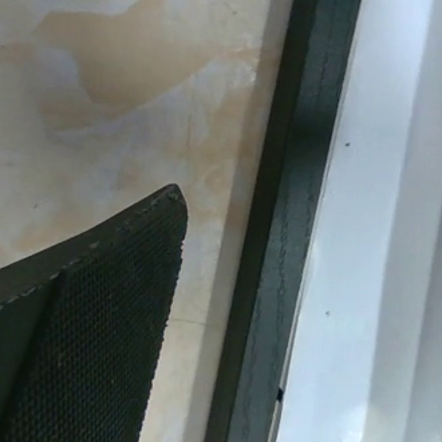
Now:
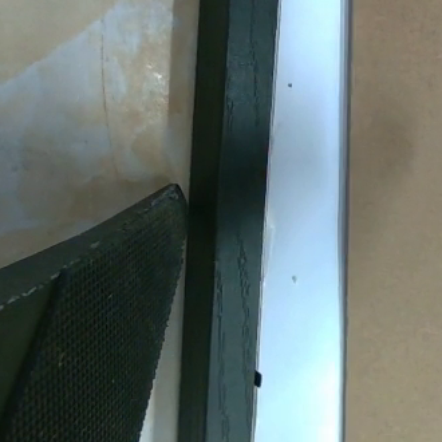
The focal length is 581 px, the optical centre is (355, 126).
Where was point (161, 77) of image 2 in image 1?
[237, 125]
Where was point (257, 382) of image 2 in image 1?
[279, 396]
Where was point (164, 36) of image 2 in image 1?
[245, 92]
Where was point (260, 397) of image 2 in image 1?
[281, 408]
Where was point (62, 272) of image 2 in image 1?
on the gripper
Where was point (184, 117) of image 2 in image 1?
[252, 160]
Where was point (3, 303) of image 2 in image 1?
on the gripper
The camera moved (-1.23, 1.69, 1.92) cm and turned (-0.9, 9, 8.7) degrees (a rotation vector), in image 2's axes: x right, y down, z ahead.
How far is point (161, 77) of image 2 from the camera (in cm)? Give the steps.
Same point in image 1: (237, 125)
Lens distortion: small
Corrected for the turn = (237, 125) rotated by (0.9, -9, -8.7) degrees = (139, 141)
Disparity in y = 141 - 77 = 64 px
Pixels from centre = 141 - 126 = 15 px
Depth = (focal length * move down - pixels from centre * move ahead) / disparity = (581 * 1.69 - 15 * 1.92) / 64 = (981.89 - 28.8) / 64 = 953.09 / 64 = 14.9 cm
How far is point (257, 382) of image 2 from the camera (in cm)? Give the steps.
Same point in image 1: (279, 396)
Lens distortion: small
Corrected for the turn = (279, 396) rotated by (0.9, -9, -8.7) degrees = (227, 408)
Disparity in x = 227 - 257 = -30 px
Pixels from centre = 227 - 355 = -128 px
Depth = (focal length * move right - pixels from centre * move ahead) / disparity = (581 * (-1.23) - (-128) * 1.92) / (-30) = (-714.63 - (-245.76)) / (-30) = -468.87 / (-30) = 15.6 cm
